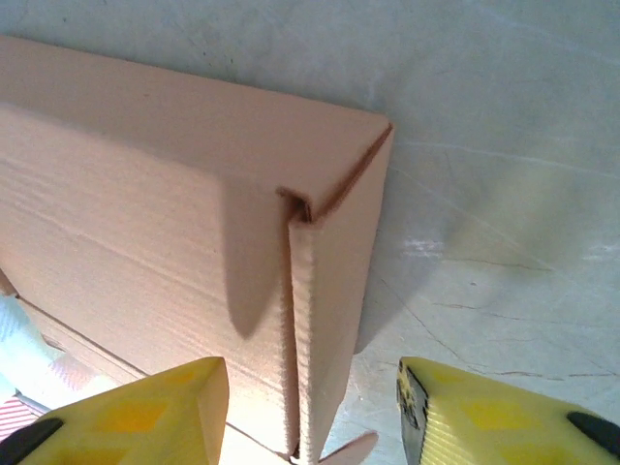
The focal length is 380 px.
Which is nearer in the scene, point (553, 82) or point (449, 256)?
point (553, 82)

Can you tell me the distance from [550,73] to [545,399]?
0.06 m

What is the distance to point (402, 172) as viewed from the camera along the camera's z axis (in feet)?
0.31

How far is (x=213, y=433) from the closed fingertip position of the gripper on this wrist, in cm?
2.5

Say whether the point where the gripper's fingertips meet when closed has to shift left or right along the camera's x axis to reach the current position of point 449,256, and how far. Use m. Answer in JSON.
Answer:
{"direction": "right", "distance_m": 0.037}

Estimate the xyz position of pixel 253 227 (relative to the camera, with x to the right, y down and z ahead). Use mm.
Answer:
(-10, -1, 70)

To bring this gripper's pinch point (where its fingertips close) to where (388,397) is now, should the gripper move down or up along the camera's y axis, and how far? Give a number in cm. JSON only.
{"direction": "down", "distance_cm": 3.0}

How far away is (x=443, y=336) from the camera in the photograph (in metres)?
0.12

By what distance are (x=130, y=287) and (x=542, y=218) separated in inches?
4.42

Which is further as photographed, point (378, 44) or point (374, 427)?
point (374, 427)

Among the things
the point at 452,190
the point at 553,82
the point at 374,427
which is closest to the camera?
the point at 553,82

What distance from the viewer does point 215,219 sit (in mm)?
75

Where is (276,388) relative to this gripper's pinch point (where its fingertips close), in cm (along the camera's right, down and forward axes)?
(-0.9, 0.7, 1.1)

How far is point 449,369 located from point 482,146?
0.160ft

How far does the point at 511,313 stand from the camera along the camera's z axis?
0.10 m

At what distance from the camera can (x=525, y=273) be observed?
0.309ft

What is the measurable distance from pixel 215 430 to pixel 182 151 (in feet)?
0.20

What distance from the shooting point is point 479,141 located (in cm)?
8.2

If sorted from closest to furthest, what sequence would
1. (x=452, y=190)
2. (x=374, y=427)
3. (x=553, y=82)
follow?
1. (x=553, y=82)
2. (x=452, y=190)
3. (x=374, y=427)

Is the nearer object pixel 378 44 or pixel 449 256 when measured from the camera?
pixel 378 44

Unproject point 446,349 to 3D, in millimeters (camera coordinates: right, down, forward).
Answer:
(45, 37, 121)

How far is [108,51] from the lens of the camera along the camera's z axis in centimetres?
11.7

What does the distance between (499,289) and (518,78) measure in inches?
2.10

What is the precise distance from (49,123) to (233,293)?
56 millimetres

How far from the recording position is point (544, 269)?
0.09 metres

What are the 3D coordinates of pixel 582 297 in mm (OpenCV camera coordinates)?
(67, 15, 91)

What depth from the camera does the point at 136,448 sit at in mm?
57
